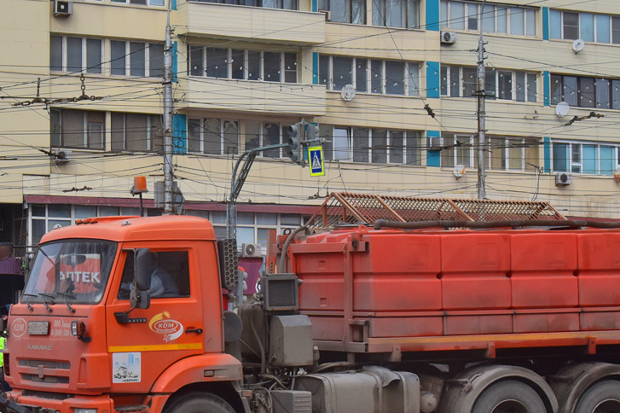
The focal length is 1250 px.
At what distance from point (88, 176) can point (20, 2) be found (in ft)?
20.4

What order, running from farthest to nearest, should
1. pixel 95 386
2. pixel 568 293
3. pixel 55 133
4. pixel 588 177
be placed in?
1. pixel 588 177
2. pixel 55 133
3. pixel 568 293
4. pixel 95 386

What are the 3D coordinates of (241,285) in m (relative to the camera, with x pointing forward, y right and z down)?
(12.81, -0.70, 0.81)

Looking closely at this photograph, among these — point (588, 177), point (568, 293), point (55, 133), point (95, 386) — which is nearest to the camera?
point (95, 386)

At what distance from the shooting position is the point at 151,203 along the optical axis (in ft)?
145

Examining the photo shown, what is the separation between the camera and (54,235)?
12.1 m

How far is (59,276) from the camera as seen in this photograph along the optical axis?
1183cm

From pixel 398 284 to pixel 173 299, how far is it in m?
2.33

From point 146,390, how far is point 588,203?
41023 mm

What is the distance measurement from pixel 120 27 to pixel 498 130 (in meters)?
15.5

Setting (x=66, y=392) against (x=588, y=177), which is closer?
(x=66, y=392)

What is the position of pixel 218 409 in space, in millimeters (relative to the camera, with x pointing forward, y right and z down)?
(11778, -862, 1914)

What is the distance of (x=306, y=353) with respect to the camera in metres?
12.5

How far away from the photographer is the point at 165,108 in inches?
1342

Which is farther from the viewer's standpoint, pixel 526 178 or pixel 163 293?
pixel 526 178

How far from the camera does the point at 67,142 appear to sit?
43005 millimetres

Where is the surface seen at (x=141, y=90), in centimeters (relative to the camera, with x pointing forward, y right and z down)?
(4341, -585, -403)

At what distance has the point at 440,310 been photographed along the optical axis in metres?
12.7

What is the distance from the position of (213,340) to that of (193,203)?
32.1 m

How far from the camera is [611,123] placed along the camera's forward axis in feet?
169

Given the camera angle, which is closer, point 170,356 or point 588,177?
point 170,356

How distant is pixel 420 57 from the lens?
4771cm

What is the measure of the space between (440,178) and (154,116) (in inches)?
452
